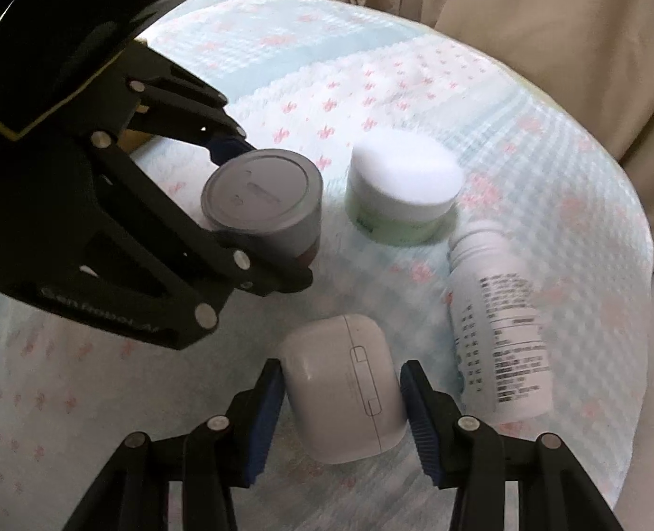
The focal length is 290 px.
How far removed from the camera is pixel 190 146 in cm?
21.6

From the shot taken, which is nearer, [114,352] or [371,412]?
[371,412]

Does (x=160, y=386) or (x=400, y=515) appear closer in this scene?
(x=400, y=515)

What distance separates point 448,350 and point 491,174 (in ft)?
0.574

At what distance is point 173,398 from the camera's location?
0.425 feet

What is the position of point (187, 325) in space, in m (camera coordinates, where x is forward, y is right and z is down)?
(0.077, -0.041, 0.017)

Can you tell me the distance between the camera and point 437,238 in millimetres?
186

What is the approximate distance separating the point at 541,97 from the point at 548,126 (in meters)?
0.102

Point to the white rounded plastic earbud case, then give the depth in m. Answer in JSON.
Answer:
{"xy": [344, 388], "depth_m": 0.102}

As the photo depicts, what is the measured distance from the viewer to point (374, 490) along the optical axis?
113 mm

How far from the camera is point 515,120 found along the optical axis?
0.287 metres

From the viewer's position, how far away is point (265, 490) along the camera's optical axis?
0.110 meters

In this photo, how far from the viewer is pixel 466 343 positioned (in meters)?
0.127

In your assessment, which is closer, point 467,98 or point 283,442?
point 283,442

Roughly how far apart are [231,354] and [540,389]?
0.155 meters

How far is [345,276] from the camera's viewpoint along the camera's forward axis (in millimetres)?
170

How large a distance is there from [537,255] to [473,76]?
1.053 feet

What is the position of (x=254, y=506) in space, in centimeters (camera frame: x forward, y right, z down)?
(10.5, -3.9, 11.9)
